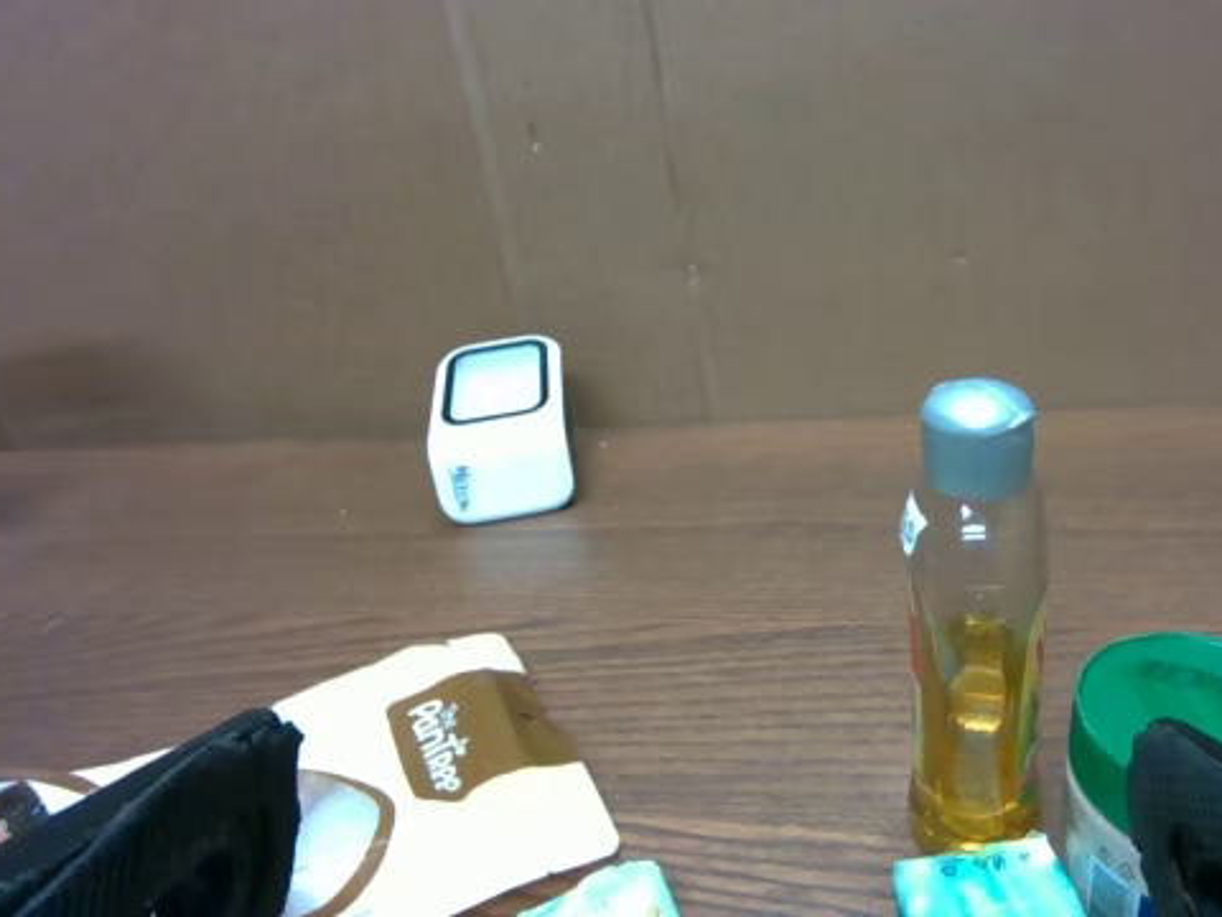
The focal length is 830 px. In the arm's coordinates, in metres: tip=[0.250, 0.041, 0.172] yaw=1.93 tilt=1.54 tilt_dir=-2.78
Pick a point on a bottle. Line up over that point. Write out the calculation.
Bottle: at (971, 526)
Going straight down, the gripper lands: below the picture
Gap right in the picture ~ 0.059 m
Gap up in the picture ~ 0.131 m
Picture right, in the arm's axes = (cos(yaw), sin(yaw)) = (cos(1.93), sin(1.93)) = (-0.352, 0.936)
Picture up, in the arm's axes = (-sin(yaw), cos(yaw)) = (-0.936, -0.352)
Move = gap right * picture right + gap up * picture up = 0.059 * (-0.352, 0.936) + 0.131 * (-0.936, -0.352) = (-0.143, 0.009) m
New position = tip + move = (0.250, 0.041) + (-0.143, 0.009) = (0.107, 0.050) m
Length of the move = sqrt((-0.143)**2 + 0.009**2) = 0.143 m
Already lined up (within 0.02 m)? 0.143 >= 0.02, so no
